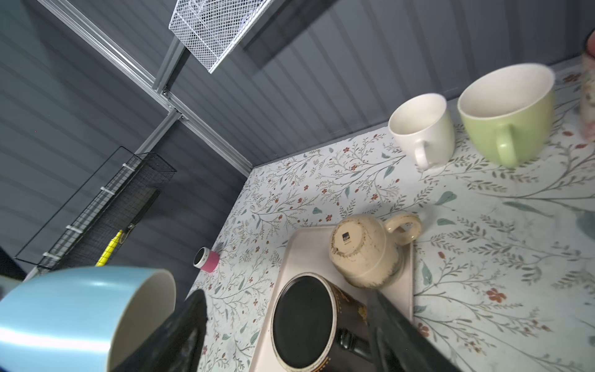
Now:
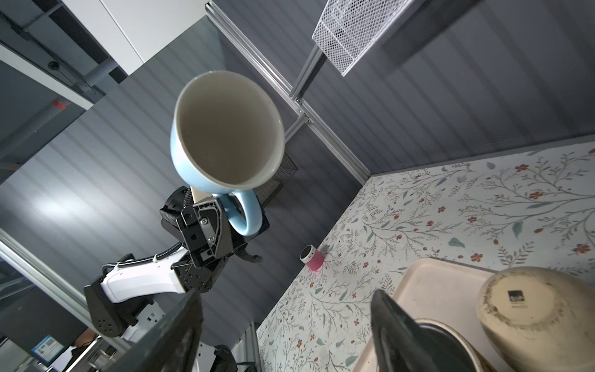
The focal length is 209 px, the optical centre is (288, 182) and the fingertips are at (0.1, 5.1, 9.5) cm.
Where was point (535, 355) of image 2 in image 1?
[356, 270]
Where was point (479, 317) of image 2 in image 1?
[331, 258]
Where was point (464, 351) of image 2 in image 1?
[321, 284]
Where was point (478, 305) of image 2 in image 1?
[329, 251]
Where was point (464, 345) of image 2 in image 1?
[322, 281]
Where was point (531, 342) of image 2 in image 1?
[354, 262]
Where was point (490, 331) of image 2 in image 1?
[336, 265]
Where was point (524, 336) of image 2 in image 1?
[351, 260]
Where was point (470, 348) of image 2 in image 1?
[325, 281]
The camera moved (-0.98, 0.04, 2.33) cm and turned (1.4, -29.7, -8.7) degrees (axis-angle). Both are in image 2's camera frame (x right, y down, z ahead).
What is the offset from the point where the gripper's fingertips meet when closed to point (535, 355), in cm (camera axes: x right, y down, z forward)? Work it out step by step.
In image 1: (356, 270)
Lens distortion: small
Without the rotation = (356, 270) rotated by (-1.4, 29.7, 8.7) degrees = (495, 335)
Shift in x = 495 − 535 = -40 px
Pixels from centre = 495 − 288 = 207 px
Depth = (focal length × move right − pixels from centre × move ahead) / shift = (209 × (-0.98) − 207 × 2.33) / (-40) = (-204.82 − 482.31) / (-40) = -687.13 / (-40) = 17.2 cm
Right of the camera ≈ 20.4 cm
Down from the camera ≈ 13.3 cm
From the fingertips = (right, down, depth) − fingertips = (20.4, 13.3, 17.2) − (0.1, 5.1, 9.5) = (20.3, 8.2, 7.7) cm
Between the fingers? no
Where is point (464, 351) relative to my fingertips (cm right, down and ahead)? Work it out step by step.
In image 1: (321, 284)
Lens distortion: small
Without the rotation = (321, 284) rotated by (-1.4, 29.7, 8.7) degrees = (433, 330)
Shift in x = 433 − 464 = -31 px
Pixels from centre = 433 − 288 = 145 px
Depth = (focal length × move right − pixels from centre × move ahead) / shift = (209 × (-0.98) − 145 × 2.33) / (-31) = (-204.82 − 337.85) / (-31) = -542.67 / (-31) = 17.5 cm
Right of the camera ≈ 14.8 cm
Down from the camera ≈ 13.2 cm
From the fingertips = (right, down, depth) − fingertips = (14.8, 13.2, 17.5) − (0.1, 5.1, 9.5) = (14.7, 8.1, 8.0) cm
Between the fingers? no
